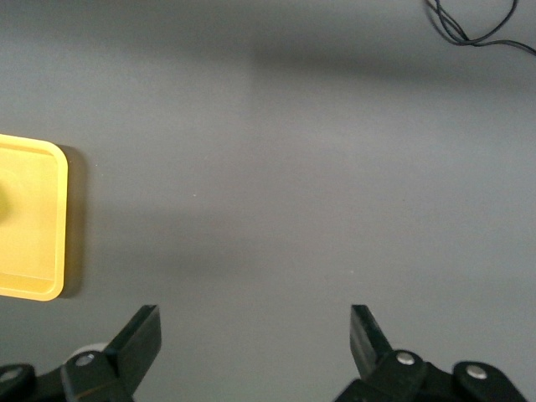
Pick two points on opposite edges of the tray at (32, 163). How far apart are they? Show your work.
Real size ≈ 26.4 cm
Edge pixels: (33, 140), (33, 299)
Size in pixels = 299 - 140 = 159 px
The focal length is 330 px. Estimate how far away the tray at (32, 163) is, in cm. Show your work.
Distance from the camera = focal length · real size / size in pixels = 330 · 26.4 / 159 = 54.8 cm
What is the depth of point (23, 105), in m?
0.507
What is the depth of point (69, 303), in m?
0.564
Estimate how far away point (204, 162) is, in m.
0.518
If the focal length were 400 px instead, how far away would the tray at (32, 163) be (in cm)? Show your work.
Distance from the camera = focal length · real size / size in pixels = 400 · 26.4 / 159 = 66.4 cm
